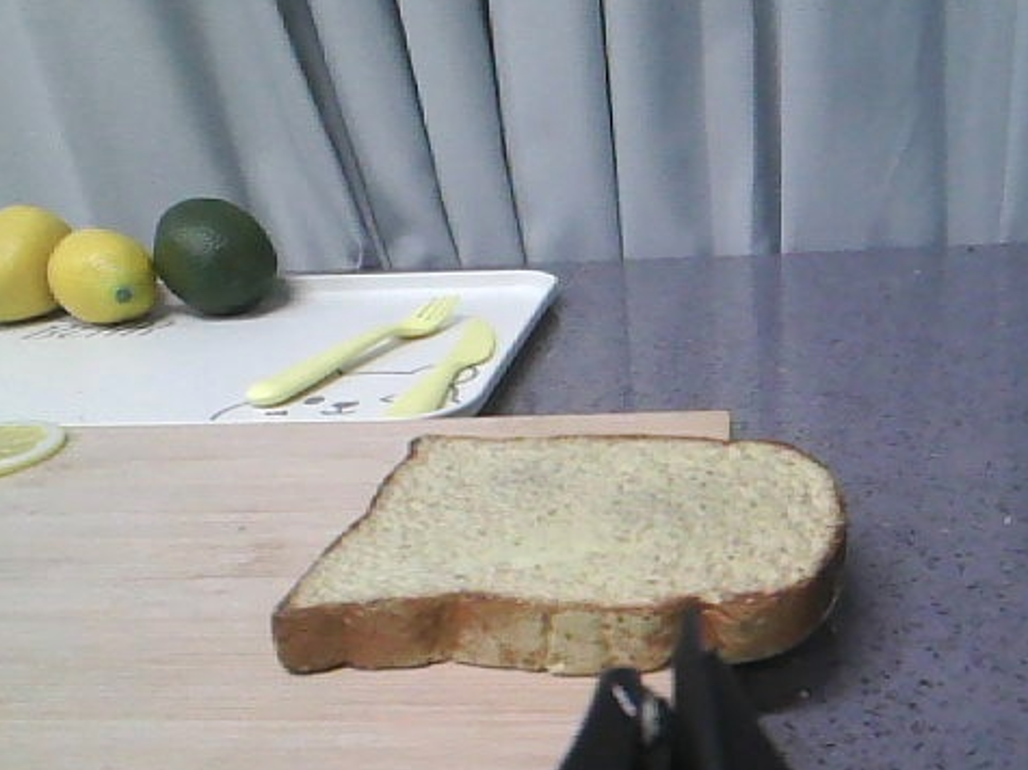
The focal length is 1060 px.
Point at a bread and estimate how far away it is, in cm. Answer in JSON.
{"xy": [578, 550], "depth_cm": 28.5}
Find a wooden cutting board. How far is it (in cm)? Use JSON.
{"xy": [137, 675], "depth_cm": 27.5}
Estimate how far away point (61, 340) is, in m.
0.63
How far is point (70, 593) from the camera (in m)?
0.32
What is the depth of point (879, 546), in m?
0.35
